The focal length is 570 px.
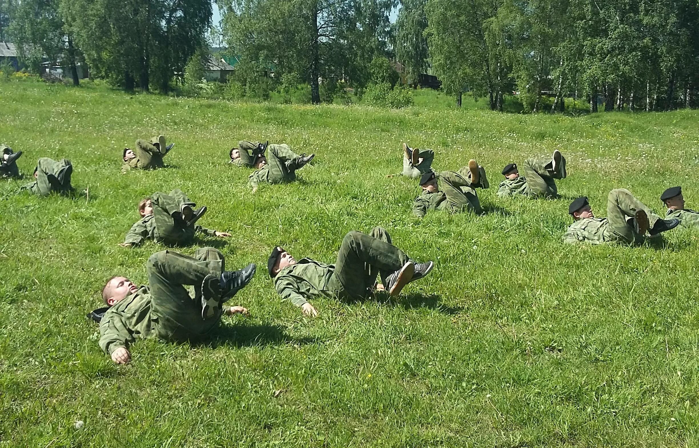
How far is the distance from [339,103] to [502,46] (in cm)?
1402

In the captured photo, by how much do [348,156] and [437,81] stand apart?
58.6 m

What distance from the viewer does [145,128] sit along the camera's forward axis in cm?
2425

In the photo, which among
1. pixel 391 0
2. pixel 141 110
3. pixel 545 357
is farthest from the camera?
pixel 391 0

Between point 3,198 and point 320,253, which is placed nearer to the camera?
point 320,253

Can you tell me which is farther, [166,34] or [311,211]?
[166,34]

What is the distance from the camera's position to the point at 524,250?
28.6 feet

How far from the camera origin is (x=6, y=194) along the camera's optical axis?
11.9 m

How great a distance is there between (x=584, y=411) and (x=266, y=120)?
24.8 m

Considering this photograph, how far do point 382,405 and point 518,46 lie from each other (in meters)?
42.9

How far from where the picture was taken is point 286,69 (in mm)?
48469

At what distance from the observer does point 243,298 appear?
695cm

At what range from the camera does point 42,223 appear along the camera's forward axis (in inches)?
396

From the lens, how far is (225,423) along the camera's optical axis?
4.38m

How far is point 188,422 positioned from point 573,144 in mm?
21493

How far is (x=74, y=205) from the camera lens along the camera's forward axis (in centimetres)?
1145

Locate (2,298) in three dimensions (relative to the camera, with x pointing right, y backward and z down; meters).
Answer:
(-4.09, -6.69, 0.88)

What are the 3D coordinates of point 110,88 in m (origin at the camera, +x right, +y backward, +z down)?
(-20.58, -48.78, -11.69)

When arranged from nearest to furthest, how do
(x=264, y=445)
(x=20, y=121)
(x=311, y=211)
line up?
(x=264, y=445) < (x=311, y=211) < (x=20, y=121)

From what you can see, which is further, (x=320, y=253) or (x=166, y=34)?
(x=166, y=34)

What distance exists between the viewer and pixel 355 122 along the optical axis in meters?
27.0

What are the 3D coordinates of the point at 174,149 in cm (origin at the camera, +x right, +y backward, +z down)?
(-595, -1931, -255)

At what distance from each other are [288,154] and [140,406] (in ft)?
30.8
